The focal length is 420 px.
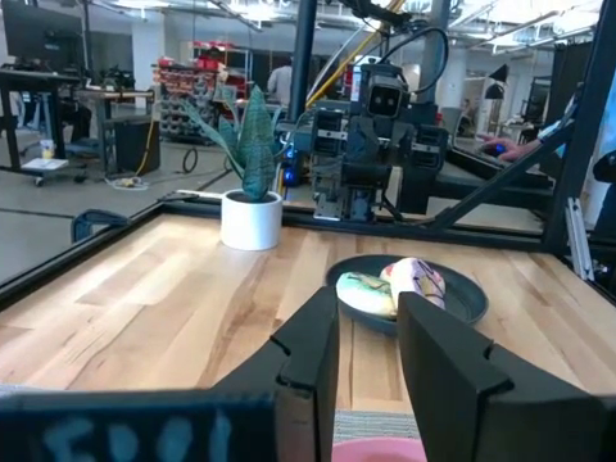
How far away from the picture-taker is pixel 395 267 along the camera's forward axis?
0.45 meters

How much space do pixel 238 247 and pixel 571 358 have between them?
1.410ft

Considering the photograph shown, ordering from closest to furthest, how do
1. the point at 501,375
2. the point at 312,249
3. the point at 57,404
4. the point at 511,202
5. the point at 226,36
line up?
1. the point at 57,404
2. the point at 501,375
3. the point at 312,249
4. the point at 511,202
5. the point at 226,36

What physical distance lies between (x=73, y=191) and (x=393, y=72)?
3.28 metres

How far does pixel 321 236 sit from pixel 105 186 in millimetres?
3176

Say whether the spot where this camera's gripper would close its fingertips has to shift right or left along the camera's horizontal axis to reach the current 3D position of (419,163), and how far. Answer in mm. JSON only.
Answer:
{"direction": "right", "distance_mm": 138}

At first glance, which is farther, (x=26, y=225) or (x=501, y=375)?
(x=26, y=225)

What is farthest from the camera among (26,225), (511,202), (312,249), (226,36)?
(226,36)

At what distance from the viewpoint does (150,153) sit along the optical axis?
3.84 m

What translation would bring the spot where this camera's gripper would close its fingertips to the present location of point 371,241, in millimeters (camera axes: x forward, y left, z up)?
(571, -88, 2)

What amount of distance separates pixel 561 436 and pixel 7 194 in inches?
148.21

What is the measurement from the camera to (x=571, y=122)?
24.03 inches

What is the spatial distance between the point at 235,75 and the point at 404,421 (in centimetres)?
436.0

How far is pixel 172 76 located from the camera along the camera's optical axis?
421.1cm

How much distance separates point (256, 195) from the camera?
65.5cm

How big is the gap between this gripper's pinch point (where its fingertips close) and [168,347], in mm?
324

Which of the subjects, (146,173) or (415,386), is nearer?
(415,386)

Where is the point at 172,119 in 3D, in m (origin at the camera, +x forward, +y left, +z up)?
(4.518, 1.429, 1.177)

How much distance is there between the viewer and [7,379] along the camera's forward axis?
0.34 metres

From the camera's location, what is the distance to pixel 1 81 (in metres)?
3.22

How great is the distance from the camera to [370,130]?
559 mm

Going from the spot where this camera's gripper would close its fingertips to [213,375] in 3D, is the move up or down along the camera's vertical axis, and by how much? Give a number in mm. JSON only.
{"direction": "down", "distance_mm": 101}

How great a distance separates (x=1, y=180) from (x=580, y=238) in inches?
157.61

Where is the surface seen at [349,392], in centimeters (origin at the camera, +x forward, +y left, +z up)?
(33.6, -3.4, -13.2)

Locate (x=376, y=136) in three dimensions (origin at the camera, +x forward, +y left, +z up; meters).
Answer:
(0.556, -0.093, 0.127)

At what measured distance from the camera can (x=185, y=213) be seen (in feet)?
2.47

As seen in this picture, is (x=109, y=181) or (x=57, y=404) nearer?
(x=57, y=404)
